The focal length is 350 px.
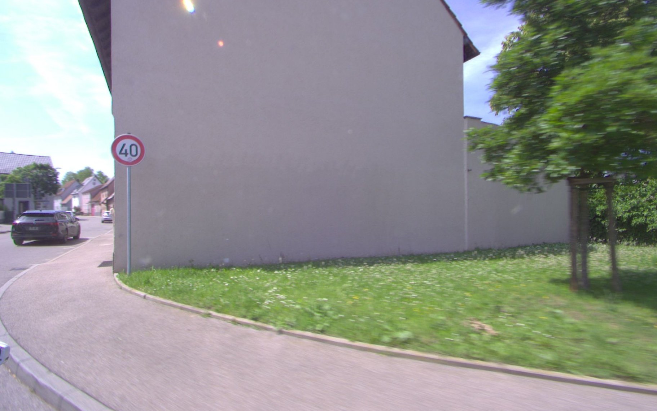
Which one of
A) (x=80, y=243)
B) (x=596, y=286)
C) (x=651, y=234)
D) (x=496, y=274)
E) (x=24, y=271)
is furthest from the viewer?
(x=80, y=243)

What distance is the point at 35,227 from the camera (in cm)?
1441

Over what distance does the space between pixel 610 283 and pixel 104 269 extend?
992cm

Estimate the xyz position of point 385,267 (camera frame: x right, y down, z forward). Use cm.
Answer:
(122, 128, 765)

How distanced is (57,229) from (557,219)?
837 inches

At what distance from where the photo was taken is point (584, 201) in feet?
17.6

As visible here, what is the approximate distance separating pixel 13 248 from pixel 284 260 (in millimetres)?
11498

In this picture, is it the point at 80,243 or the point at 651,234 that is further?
the point at 80,243

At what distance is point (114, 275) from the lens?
7.06 meters

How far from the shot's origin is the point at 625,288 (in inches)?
216

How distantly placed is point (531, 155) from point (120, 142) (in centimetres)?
709

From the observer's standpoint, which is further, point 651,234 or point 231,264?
point 651,234

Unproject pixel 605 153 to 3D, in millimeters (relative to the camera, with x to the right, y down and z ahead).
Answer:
(3984, -719, 5159)

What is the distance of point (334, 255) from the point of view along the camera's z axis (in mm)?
9634

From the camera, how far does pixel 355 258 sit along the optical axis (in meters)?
9.81

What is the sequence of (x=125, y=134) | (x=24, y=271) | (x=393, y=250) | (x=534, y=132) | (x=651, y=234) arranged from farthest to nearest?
(x=651, y=234) → (x=393, y=250) → (x=24, y=271) → (x=125, y=134) → (x=534, y=132)

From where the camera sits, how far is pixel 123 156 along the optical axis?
6.82m

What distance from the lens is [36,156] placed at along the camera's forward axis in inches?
2268

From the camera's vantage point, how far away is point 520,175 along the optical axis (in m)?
5.09

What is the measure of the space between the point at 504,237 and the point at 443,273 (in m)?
7.10

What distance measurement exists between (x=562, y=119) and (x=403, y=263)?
15.5 feet

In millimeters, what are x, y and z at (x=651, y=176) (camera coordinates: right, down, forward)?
(4294, -371, 4771)

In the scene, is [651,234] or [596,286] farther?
[651,234]
